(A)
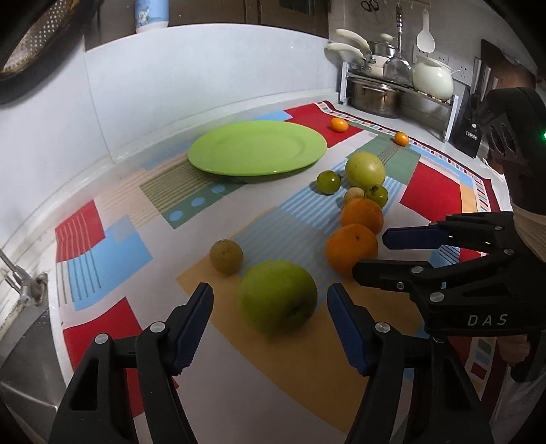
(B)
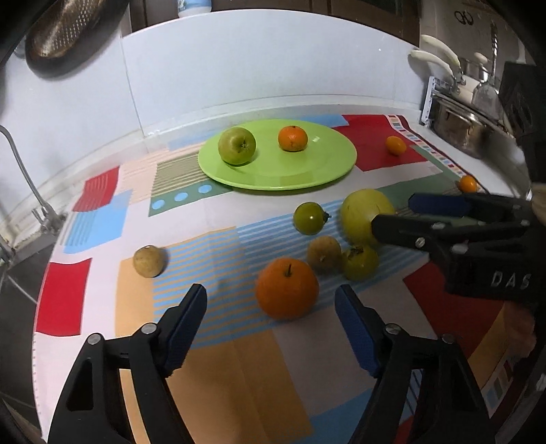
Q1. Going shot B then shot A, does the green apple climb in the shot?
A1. no

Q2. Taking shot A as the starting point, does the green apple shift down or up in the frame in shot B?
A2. up

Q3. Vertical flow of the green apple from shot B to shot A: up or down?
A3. down

